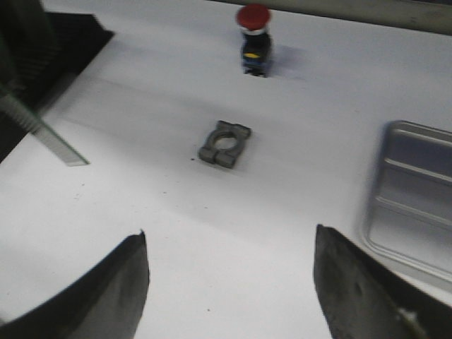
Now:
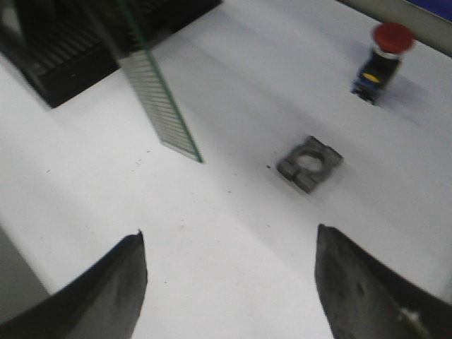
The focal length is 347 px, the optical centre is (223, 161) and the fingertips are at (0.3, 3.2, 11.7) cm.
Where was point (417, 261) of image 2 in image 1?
[339, 191]
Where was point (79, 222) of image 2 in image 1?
[39, 268]
